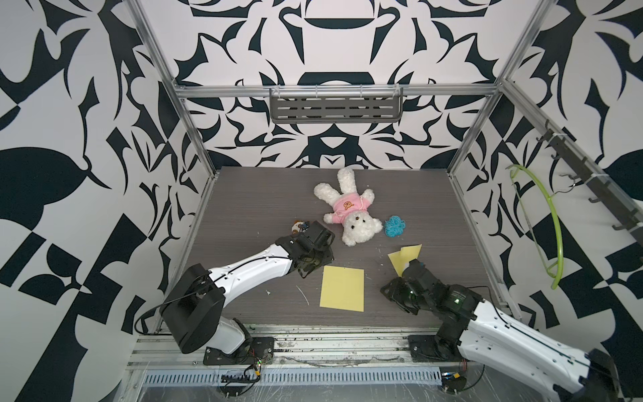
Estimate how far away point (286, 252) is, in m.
0.584
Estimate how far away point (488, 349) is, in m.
0.594
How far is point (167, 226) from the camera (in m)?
0.931
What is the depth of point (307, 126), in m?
1.088
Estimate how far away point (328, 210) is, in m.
1.057
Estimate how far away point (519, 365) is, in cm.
53.8
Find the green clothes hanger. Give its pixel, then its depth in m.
(548, 271), 0.689 m
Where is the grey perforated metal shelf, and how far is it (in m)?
(314, 104), 0.968 m
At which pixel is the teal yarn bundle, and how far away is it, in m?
(394, 227), 1.000 m
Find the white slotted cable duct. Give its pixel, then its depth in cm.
(354, 375), 71.7 cm
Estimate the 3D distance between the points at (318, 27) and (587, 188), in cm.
84.8
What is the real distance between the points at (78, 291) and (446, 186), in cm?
133.1
